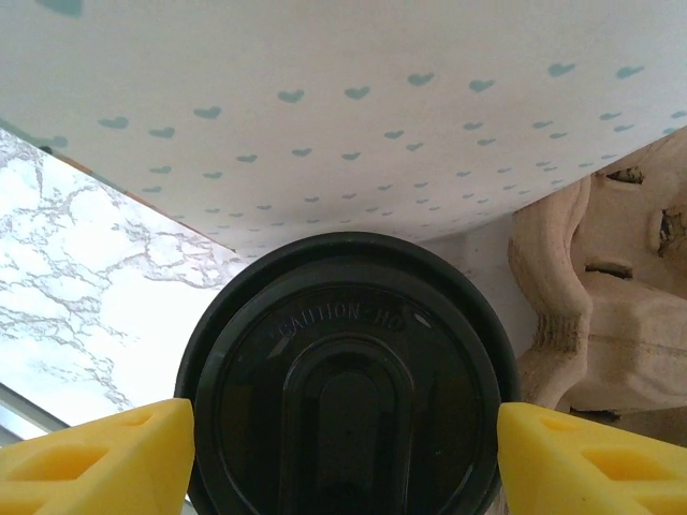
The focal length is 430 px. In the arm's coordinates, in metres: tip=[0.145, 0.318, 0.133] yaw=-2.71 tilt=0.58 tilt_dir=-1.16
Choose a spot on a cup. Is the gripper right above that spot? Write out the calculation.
Cup: pixel (349, 397)
Where the gripper would land: (345, 421)
Offset right in the image ≈ 0.000 m
Offset up in the image ≈ 0.005 m
Image right, in the arm's axes = (cos(yaw), sin(yaw)) = (cos(-2.71), sin(-2.71)) = (-0.908, -0.418)
Image up, in the arm's axes = (-sin(yaw), cos(yaw)) = (0.418, -0.908)
Move = offset right · image right + offset up · image up = 0.000 · (-0.908, -0.418) + 0.005 · (0.418, -0.908) = (0.002, -0.005) m
Goal = tip + move = (0.145, 0.318) + (0.002, -0.005) = (0.147, 0.313) m
Length of the move = √(0.002² + (-0.005)²) = 0.005 m
Lined up (within 0.02 m)? 0.005 < 0.02, so yes
